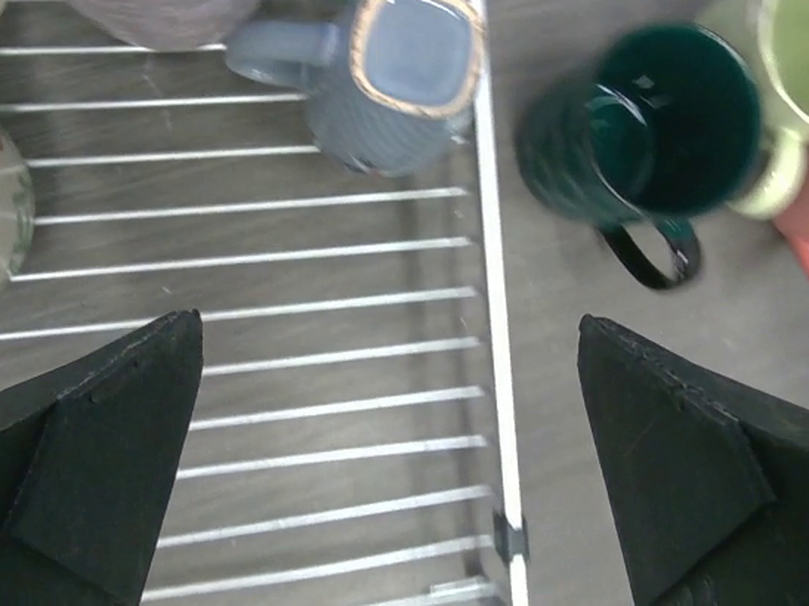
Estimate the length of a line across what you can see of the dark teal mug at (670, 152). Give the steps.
Actual size: about 8.8 cm
Edges: (574, 74), (728, 199)
Size in pixels = sqrt((728 - 574)^2 + (199 - 74)^2) = 198 px
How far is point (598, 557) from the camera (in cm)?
36.0
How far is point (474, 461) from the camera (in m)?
0.347
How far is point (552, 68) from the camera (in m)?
0.356
